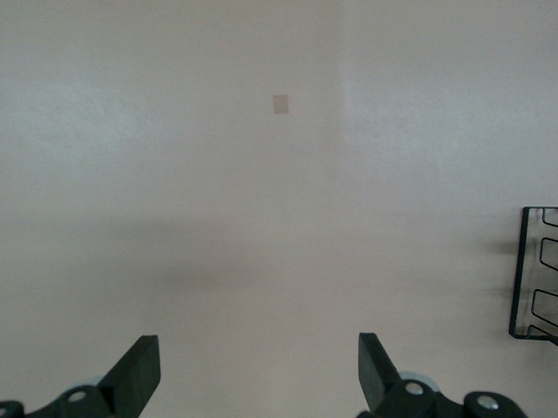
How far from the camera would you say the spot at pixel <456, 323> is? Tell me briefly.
About 578 millimeters.
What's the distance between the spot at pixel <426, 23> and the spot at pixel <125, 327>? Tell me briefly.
Around 712 millimeters, point to point.
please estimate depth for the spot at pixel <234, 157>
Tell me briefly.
Depth: 552 millimeters.
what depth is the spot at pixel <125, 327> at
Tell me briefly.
Close to 595 millimeters.
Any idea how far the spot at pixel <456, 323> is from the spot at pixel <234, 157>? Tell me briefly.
roughly 473 millimeters
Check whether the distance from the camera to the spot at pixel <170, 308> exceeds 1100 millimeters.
Nope.
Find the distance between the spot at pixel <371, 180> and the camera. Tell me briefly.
551 millimeters from the camera.
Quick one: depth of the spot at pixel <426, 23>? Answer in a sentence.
I'd say 518 millimeters.
